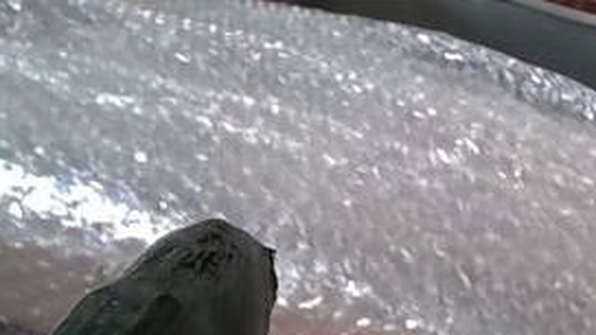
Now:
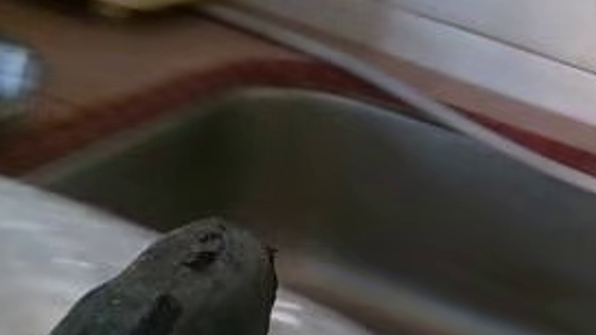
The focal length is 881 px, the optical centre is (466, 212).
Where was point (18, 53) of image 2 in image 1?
out of view
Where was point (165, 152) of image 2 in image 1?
hidden
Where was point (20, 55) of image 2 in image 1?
out of view
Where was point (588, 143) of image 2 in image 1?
out of view
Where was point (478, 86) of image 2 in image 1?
out of view
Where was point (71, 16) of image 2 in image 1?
out of view
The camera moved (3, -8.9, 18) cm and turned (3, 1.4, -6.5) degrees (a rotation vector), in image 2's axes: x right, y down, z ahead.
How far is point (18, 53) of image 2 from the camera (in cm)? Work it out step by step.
Same point in image 1: out of view, so can't triangulate
Depth by eye ≈ 37.8 cm
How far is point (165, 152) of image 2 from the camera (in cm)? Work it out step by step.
Same point in image 1: hidden, so can't triangulate
Depth by eye ≈ 49.4 cm
